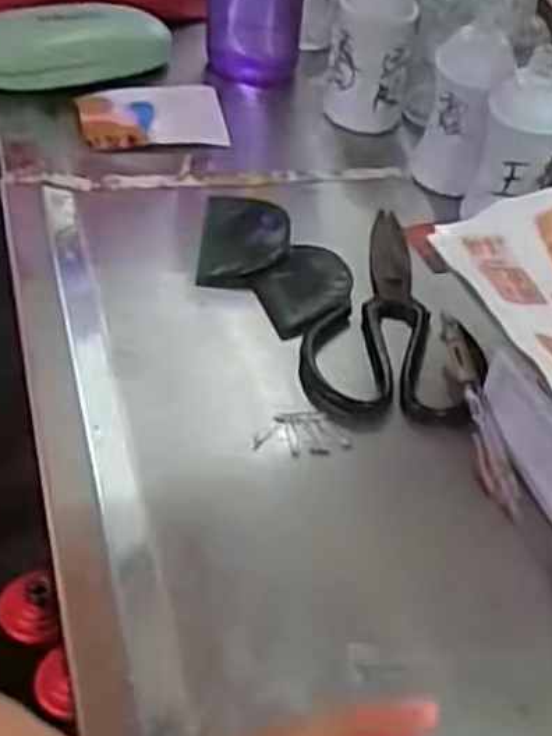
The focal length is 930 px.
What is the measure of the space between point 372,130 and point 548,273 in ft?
0.82

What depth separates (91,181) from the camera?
2.094ft

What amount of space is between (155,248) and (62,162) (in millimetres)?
110

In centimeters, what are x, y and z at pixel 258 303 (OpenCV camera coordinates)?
(-0.9, -3.7, 56.9)

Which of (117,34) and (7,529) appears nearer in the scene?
(117,34)

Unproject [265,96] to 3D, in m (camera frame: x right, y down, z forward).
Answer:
(-0.005, -0.202, 0.747)

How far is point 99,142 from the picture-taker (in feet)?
2.20

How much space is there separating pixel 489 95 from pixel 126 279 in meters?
0.26

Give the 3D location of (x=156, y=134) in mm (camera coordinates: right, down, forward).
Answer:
(-77, -154, 671)

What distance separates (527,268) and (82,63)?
35.8cm

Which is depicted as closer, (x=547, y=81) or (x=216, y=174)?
(x=547, y=81)

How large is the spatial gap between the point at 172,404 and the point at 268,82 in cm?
34.5

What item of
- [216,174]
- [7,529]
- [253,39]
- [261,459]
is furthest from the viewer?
[7,529]

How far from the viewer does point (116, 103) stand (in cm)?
68.8

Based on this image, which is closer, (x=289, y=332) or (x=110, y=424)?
(x=110, y=424)

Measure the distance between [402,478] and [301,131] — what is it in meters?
0.36

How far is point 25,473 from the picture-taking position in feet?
3.42

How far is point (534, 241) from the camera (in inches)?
21.01

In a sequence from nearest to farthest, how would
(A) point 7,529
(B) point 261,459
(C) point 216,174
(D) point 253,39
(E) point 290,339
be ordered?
(B) point 261,459 < (E) point 290,339 < (C) point 216,174 < (D) point 253,39 < (A) point 7,529

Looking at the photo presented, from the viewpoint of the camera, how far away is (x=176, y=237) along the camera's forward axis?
60.8 cm

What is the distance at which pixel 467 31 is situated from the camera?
616 millimetres

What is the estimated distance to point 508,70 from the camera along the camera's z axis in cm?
60.3

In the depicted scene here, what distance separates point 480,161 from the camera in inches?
24.83
